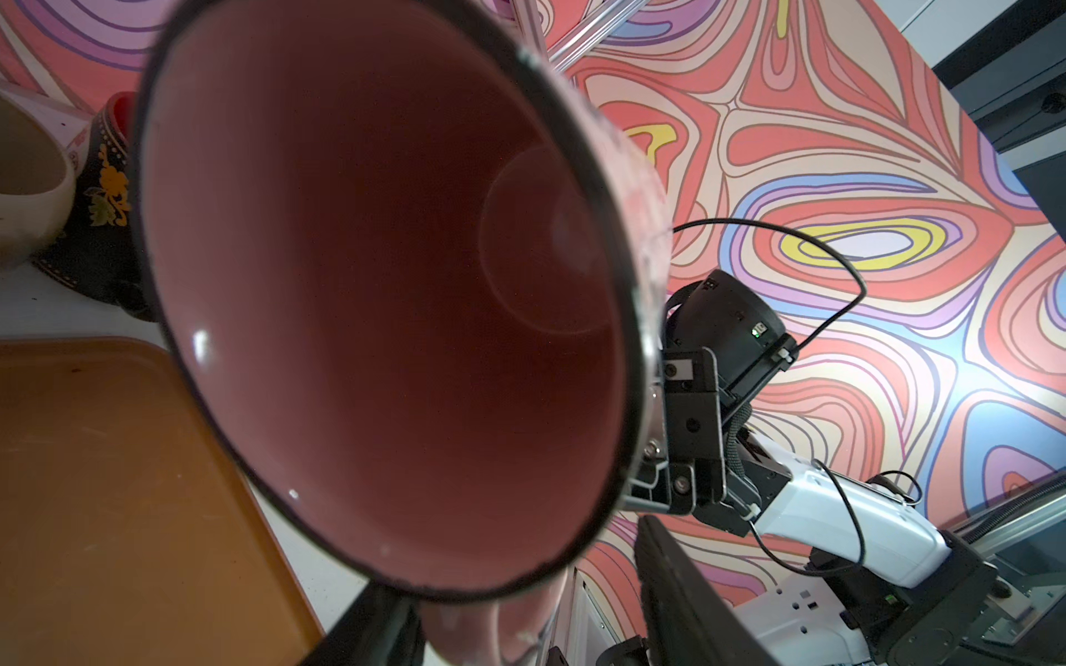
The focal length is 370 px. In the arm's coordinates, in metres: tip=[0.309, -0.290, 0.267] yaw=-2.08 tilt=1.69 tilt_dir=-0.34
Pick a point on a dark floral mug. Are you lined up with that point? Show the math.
Dark floral mug: pixel (101, 225)
Going straight down, the gripper lands: below the picture
Error right in the picture ≈ -0.223 m
Error up in the picture ≈ 0.177 m
Picture right, in the arm's axes = (cos(yaw), sin(yaw)) = (cos(-2.08), sin(-2.08)) = (-0.487, -0.873)
Picture up, in the arm's axes = (-sin(yaw), cos(yaw)) = (0.873, -0.487)
Move = error right × picture right + error up × picture up = -0.223 × (-0.487, -0.873) + 0.177 × (0.873, -0.487) = (0.263, 0.108) m
Goal = tip + move = (0.309, -0.290) + (0.263, 0.108) = (0.572, -0.182) m
Length of the move = √(0.263² + 0.108²) = 0.284 m
Lined up (within 0.02 m)? 0.284 ≥ 0.02, so no
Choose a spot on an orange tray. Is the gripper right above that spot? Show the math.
Orange tray: pixel (146, 572)
Going straight down, the gripper lands: below the picture
Error right in the picture ≈ -0.041 m
Error up in the picture ≈ 0.100 m
Picture right, in the arm's axes = (cos(yaw), sin(yaw)) = (cos(-2.08), sin(-2.08)) = (-0.487, -0.873)
Picture up, in the arm's axes = (-sin(yaw), cos(yaw)) = (0.873, -0.487)
Move = error right × picture right + error up × picture up = -0.041 × (-0.487, -0.873) + 0.100 × (0.873, -0.487) = (0.107, -0.013) m
Goal = tip + move = (0.309, -0.290) + (0.107, -0.013) = (0.416, -0.303) m
Length of the move = √(0.107² + (-0.013)²) = 0.108 m
Lined up (within 0.02 m)? 0.108 ≥ 0.02, so no
